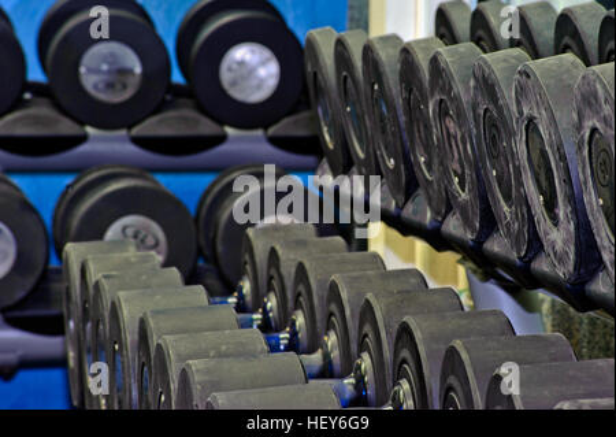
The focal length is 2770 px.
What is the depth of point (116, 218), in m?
3.88
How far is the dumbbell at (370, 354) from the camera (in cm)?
320.2
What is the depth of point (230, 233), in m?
3.90
